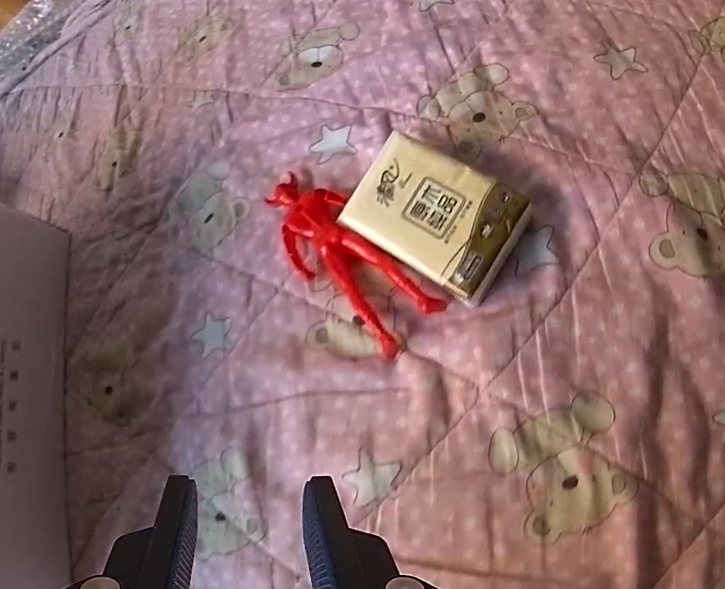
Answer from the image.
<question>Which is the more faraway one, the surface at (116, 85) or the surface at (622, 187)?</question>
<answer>the surface at (116, 85)</answer>
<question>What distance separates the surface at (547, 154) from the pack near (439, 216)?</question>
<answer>about 7cm</answer>
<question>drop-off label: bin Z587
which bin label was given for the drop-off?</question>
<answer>the drop-off label is bin Z587.</answer>
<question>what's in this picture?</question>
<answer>a red toy figure and a small gold-coloured pack lie on a pink quilted cover with bears and stars, with two dark gripper fingers at the bottom and part of a pale box on the left.</answer>
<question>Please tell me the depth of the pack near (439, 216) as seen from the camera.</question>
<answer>about 22cm</answer>
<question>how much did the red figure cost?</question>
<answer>can't tell from the photo</answer>
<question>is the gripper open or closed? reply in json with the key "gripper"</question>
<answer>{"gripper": "open"}</answer>
